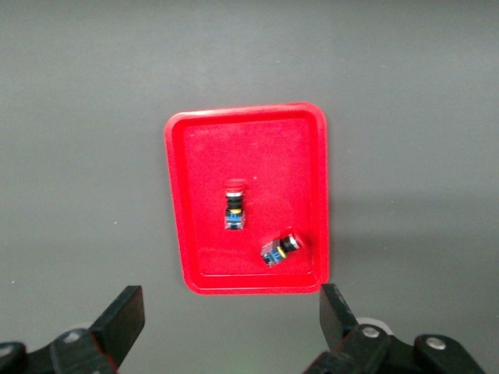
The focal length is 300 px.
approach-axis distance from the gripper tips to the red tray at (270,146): 36.6 cm.
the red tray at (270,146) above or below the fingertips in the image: Above.
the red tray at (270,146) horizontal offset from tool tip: Right 4.2 cm.
